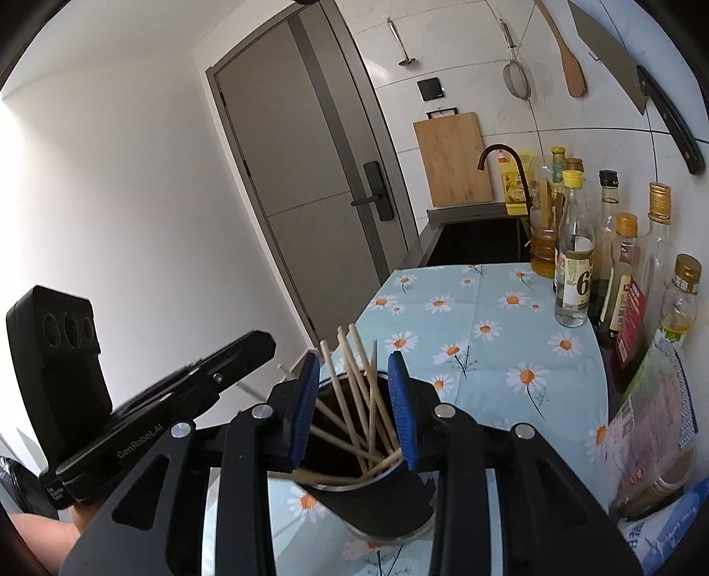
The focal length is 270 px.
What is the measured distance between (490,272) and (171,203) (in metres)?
1.44

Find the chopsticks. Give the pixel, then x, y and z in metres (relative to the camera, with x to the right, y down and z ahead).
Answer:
(359, 390), at (0.006, 0.075, 0.204)

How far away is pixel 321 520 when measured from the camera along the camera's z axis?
0.745 ft

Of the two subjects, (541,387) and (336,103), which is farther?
(336,103)

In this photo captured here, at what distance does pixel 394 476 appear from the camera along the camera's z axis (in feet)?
0.41

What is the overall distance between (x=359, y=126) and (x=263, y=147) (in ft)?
1.91

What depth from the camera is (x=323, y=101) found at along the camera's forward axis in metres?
1.02

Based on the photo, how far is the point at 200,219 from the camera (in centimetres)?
128.9

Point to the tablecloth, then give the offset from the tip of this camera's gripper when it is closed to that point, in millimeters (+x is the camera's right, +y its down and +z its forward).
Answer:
[487,328], offset (234, 22, 298)

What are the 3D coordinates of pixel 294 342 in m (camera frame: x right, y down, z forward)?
(-0.408, 0.342, 1.898)

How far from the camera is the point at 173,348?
45.15 inches

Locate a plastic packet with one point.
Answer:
[652,425]

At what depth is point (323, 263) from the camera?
154.8 cm

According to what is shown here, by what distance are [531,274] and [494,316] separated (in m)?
0.18

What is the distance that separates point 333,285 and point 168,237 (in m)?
0.98

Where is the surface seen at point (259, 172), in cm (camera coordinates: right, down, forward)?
(-52.9, -69.5, 138.4)

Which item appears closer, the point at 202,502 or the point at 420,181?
the point at 202,502

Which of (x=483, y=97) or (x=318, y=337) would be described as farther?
(x=318, y=337)

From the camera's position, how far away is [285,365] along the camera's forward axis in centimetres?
181.8

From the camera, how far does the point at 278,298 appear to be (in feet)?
5.84
